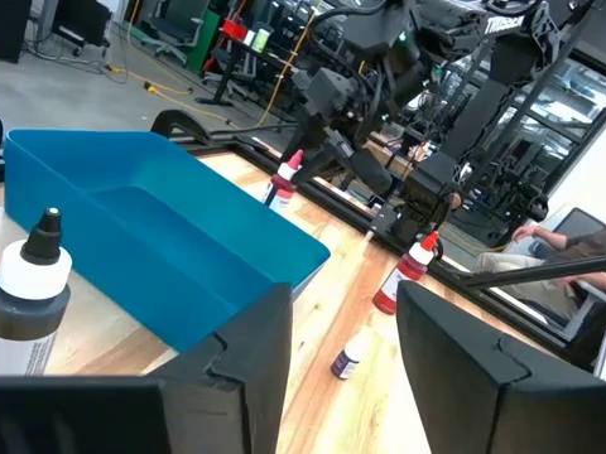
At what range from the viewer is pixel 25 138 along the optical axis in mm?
335

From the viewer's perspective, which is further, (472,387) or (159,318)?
(159,318)

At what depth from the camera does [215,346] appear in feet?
0.230

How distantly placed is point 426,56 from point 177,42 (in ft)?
14.594

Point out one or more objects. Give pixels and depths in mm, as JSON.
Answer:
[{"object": "table", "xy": [340, 267], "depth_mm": 578}]

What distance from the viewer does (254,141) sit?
2.834ft

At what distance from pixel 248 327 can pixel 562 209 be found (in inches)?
166.80

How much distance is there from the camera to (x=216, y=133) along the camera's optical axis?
30.31 inches

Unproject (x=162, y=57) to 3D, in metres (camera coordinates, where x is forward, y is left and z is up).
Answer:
(4.464, 1.524, 1.840)

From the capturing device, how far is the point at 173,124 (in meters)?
0.694

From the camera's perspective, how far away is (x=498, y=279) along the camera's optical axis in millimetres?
716

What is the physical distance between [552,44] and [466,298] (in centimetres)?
42.4

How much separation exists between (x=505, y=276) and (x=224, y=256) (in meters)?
0.516

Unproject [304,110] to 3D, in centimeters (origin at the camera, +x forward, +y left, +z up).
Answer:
(50.4, -0.3, 14.3)

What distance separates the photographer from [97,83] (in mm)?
3342

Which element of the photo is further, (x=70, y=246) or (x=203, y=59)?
(x=203, y=59)

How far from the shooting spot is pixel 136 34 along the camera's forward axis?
4.387 metres

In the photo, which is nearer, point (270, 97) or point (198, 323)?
point (198, 323)
